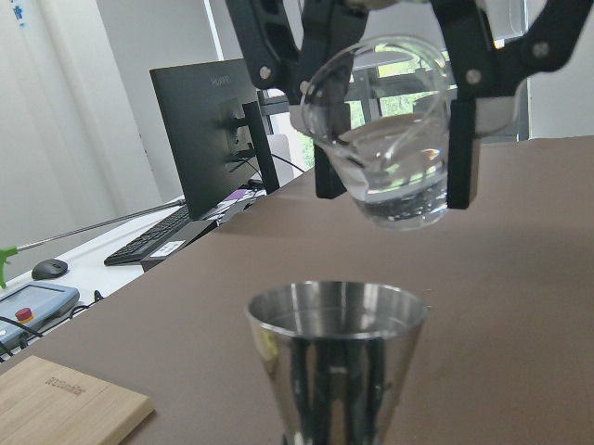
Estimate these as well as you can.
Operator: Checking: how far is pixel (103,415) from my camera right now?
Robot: About 17 in.
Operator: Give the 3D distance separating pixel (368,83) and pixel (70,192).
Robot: About 112 in.
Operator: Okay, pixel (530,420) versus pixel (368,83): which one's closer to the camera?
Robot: Pixel (368,83).
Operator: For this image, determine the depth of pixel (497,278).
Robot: About 21 in.
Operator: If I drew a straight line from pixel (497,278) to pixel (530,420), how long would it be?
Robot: About 9 in.
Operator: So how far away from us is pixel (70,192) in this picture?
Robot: About 103 in.
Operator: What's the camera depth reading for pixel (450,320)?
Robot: About 19 in.
